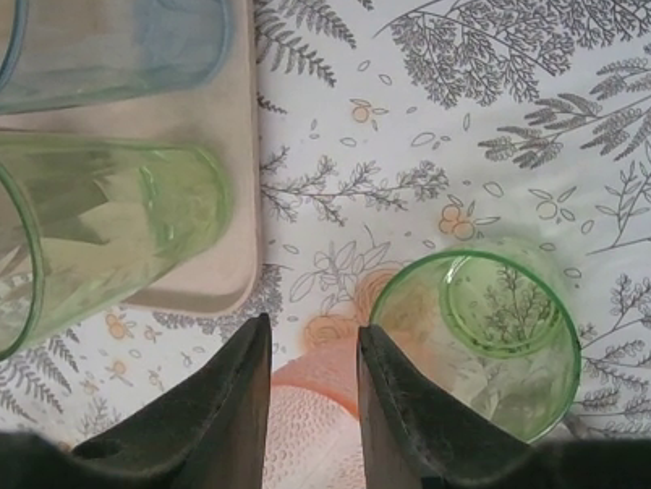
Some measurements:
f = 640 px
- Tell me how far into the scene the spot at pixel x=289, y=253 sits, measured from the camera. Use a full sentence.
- Along the camera's viewing axis, the spot at pixel x=289, y=253 is 32.8 centimeters out.
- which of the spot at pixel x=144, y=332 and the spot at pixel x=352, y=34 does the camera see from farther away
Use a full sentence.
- Between the spot at pixel x=144, y=332 and the spot at pixel x=352, y=34, the more distant from the lens is the spot at pixel x=144, y=332.
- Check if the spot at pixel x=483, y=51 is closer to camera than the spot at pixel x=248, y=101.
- Yes
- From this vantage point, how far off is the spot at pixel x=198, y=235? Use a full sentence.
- Along the camera's viewing axis, the spot at pixel x=198, y=235 is 30.7 centimeters out.
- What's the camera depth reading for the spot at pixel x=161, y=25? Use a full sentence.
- In camera coordinates, the spot at pixel x=161, y=25 has a depth of 25.2 centimeters.
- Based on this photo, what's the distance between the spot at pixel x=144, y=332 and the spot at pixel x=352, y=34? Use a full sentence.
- distance from the spot at pixel x=144, y=332 to the spot at pixel x=352, y=34 is roughly 21.0 centimeters
